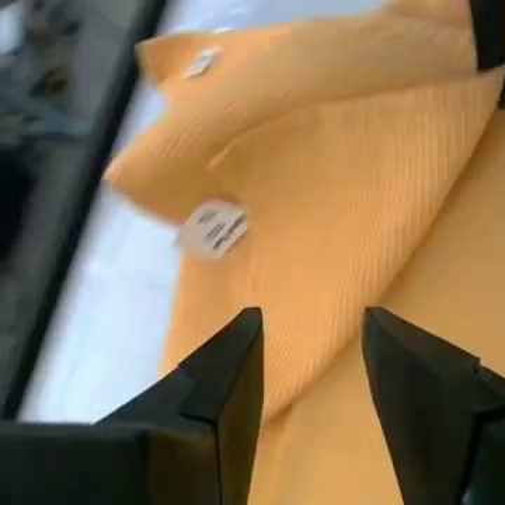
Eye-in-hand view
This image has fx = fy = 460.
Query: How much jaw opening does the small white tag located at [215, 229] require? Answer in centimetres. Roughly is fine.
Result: 3 cm
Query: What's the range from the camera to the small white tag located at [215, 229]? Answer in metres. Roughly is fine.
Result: 0.26 m
